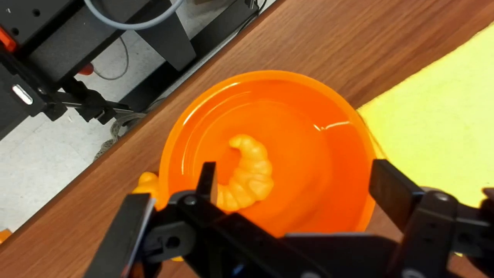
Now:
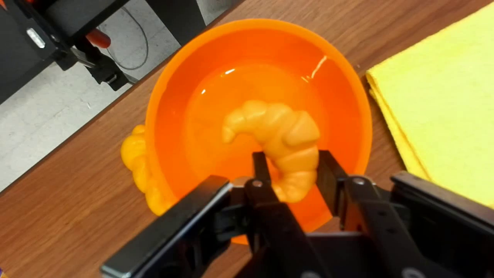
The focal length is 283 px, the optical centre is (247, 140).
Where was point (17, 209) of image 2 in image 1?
[16, 265]
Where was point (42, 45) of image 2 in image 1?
[30, 102]
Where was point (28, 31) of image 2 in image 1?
[14, 88]
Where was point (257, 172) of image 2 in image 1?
on the gripper
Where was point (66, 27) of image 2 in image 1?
[52, 73]
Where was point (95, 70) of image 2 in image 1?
[82, 109]
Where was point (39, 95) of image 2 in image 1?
hidden
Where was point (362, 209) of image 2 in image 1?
on the gripper
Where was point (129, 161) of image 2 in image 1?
hidden
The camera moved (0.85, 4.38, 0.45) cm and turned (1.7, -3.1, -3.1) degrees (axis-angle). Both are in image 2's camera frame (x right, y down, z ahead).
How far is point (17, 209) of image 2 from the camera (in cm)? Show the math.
Match in image 1: (16, 265)
Lens distortion: small
With the camera's turn undone = (16, 265) rotated by (-1.7, 3.1, 3.1) degrees = (31, 258)
Disparity in y = 258 - 209 = 49 px
Pixels from centre = 258 - 140 = 118 px
Depth = (focal length · move down - pixels from centre · move ahead) / disparity = (283 · 4.38 - 118 · 0.45) / 49 = (1239.54 - 53.1) / 49 = 1186.44 / 49 = 24.2 cm
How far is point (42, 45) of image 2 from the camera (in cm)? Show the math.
Match in image 1: (30, 102)
Lens distortion: small
With the camera's turn undone = (30, 102) rotated by (-1.7, 3.1, 3.1) degrees = (56, 101)
Disparity in y = 101 - 45 = 56 px
Pixels from centre = 101 - 140 = -39 px
Depth = (focal length · move down - pixels from centre · move ahead) / disparity = (283 · 4.38 - (-39) · 0.45) / 56 = (1239.54 - (-17.55)) / 56 = 1257.09 / 56 = 22.4 cm
